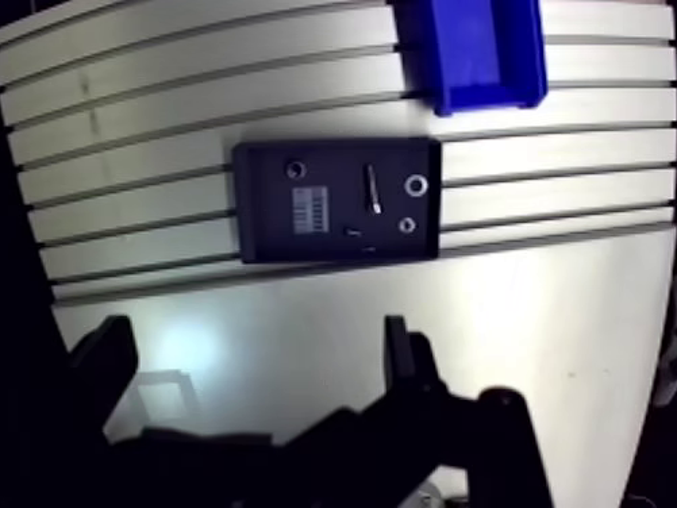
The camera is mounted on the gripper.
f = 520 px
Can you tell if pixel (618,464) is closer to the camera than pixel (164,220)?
No.
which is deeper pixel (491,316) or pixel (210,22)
Pixel (491,316).
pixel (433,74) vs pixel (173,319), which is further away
Pixel (173,319).
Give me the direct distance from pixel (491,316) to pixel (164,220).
39.4 centimetres.
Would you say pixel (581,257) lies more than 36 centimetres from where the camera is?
Yes.
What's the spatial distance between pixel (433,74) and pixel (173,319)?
39.6 centimetres.
